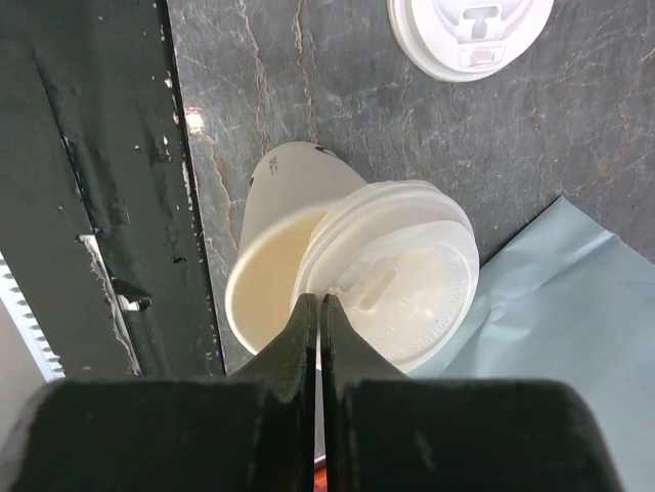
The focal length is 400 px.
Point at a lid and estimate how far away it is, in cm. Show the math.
Pixel: (457, 40)
Endpoints: (398, 41), (533, 41)
Size in pixels = 533 - 398 = 135 px
True size ≈ 7.1 cm
Depth = focal length * true size / size in pixels = 400 * 7.1 / 135 = 21.0 cm
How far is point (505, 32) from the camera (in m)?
0.208
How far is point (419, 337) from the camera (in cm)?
17.3
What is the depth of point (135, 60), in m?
0.200
